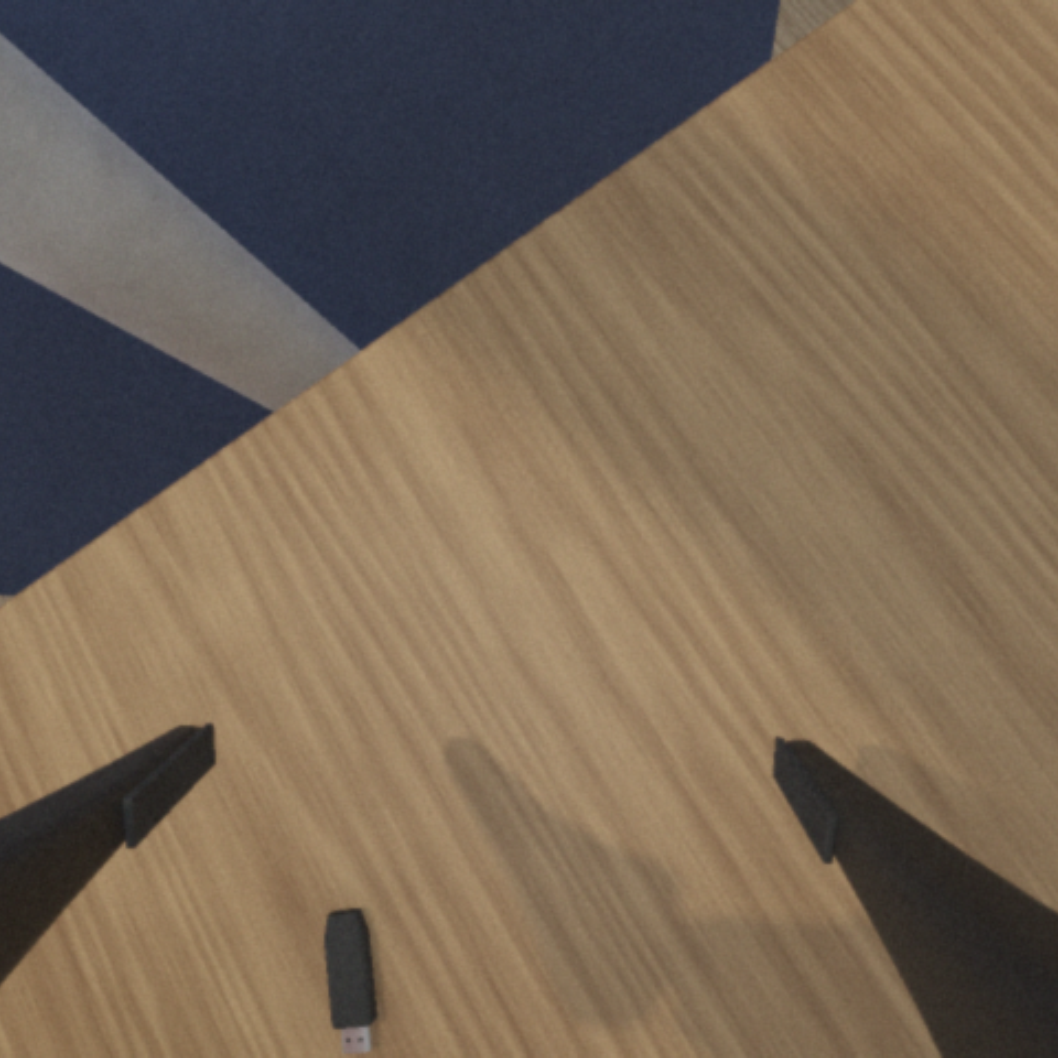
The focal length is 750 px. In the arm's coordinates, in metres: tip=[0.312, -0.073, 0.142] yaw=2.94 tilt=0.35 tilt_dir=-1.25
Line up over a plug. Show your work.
Plug: at (351, 979)
Where the gripper would land: (553, 715)
Error right in the picture ≈ -0.053 m
Error up in the picture ≈ -0.071 m
Picture right, in the arm's axes = (cos(yaw), sin(yaw)) = (cos(2.94), sin(2.94)) = (-0.980, 0.200)
Picture up, in the arm's axes = (-sin(yaw), cos(yaw)) = (-0.200, -0.980)
Move = error right · picture right + error up · picture up = -0.053 · (-0.980, 0.200) + (-0.071) · (-0.200, -0.980) = (0.066, 0.059) m
New position = tip + move = (0.312, -0.073) + (0.066, 0.059) = (0.378, -0.014) m
Length of the move = √(0.066² + 0.059²) = 0.089 m
Lined up before moving (within 0.02 m)? 0.089 ≥ 0.02, so no
